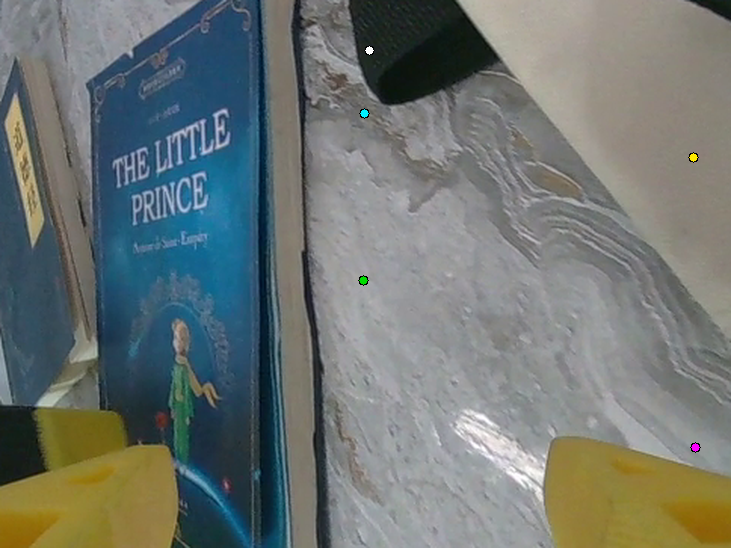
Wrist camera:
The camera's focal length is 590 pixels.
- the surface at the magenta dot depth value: 124 millimetres
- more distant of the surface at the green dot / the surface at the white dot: the surface at the green dot
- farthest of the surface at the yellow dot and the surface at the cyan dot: the surface at the cyan dot
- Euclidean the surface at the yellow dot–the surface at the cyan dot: 107 millimetres
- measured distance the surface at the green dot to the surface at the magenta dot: 97 millimetres
